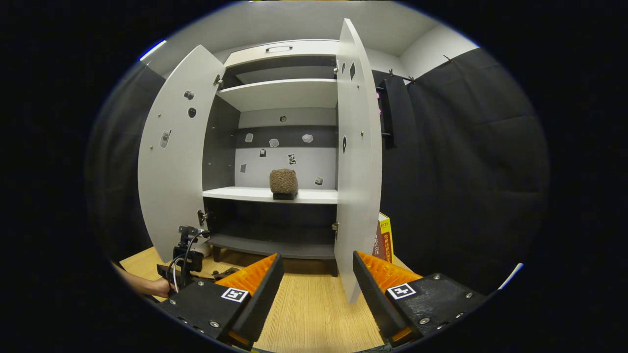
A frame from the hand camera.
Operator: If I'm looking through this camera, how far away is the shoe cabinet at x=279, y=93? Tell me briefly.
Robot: Looking through the camera, the shoe cabinet at x=279, y=93 is about 563 millimetres away.
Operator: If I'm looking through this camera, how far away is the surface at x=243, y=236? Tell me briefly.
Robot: Looking through the camera, the surface at x=243, y=236 is about 519 millimetres away.
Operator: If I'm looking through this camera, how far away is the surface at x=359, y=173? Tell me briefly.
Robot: Looking through the camera, the surface at x=359, y=173 is about 238 millimetres away.
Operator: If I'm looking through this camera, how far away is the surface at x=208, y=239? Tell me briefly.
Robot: Looking through the camera, the surface at x=208, y=239 is about 431 millimetres away.
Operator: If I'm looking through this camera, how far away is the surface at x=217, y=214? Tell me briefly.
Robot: Looking through the camera, the surface at x=217, y=214 is about 542 millimetres away.
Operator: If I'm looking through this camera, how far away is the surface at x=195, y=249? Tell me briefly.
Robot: Looking through the camera, the surface at x=195, y=249 is about 411 millimetres away.
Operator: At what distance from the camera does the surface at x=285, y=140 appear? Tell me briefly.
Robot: The camera is separated from the surface at x=285, y=140 by 736 millimetres.
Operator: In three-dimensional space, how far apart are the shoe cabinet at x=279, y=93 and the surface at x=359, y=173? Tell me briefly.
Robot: The 3D distance between the shoe cabinet at x=279, y=93 and the surface at x=359, y=173 comes to 566 millimetres.
